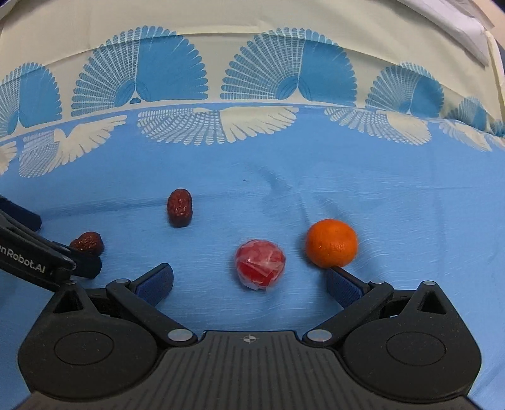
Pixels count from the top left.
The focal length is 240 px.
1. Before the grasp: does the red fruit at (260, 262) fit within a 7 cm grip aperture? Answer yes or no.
Yes
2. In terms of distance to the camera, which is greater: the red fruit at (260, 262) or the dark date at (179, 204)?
dark date
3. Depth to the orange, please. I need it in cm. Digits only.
14.4
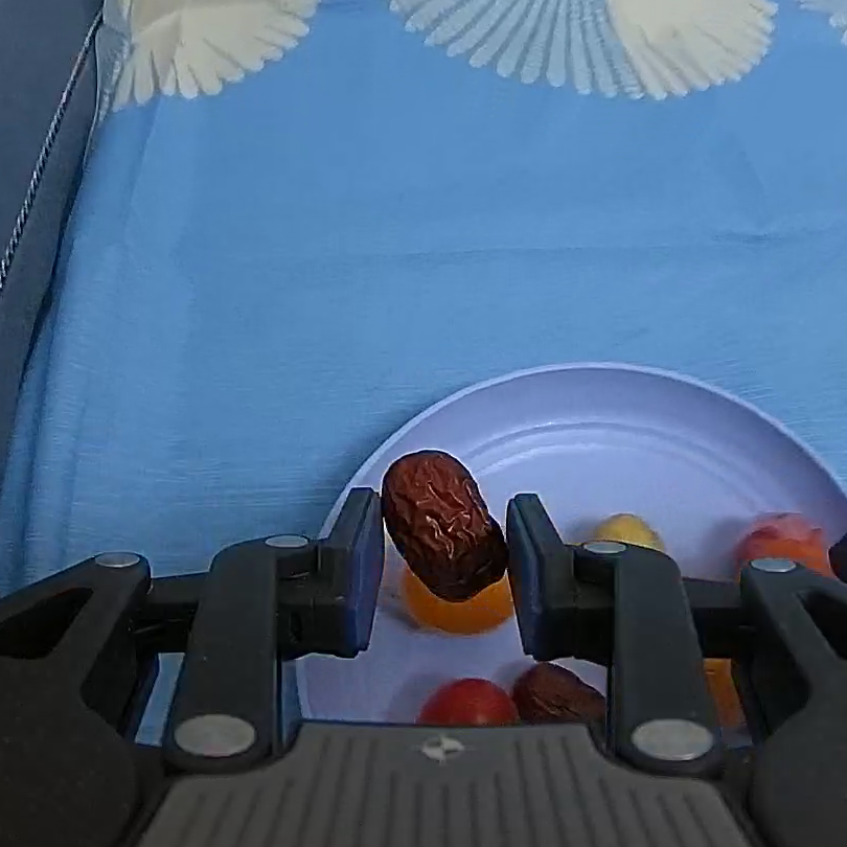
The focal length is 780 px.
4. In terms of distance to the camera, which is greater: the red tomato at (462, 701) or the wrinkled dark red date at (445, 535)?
red tomato
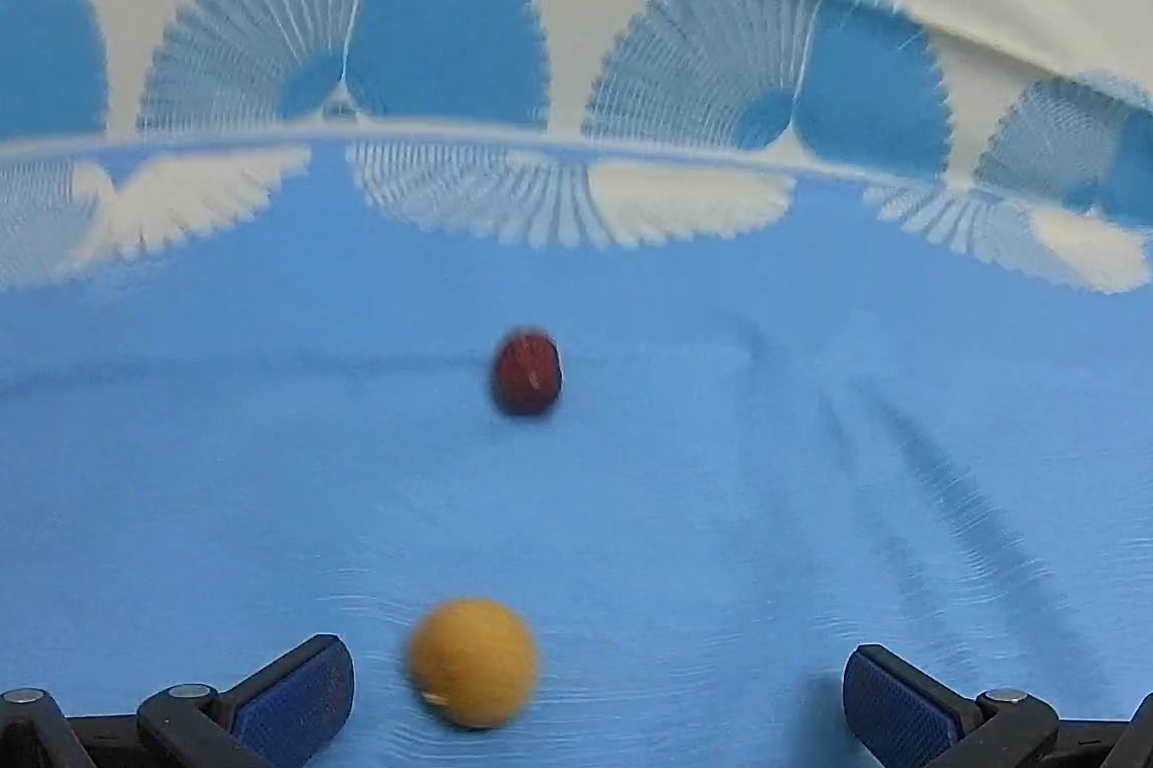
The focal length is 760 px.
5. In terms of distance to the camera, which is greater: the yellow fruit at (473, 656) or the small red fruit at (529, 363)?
small red fruit
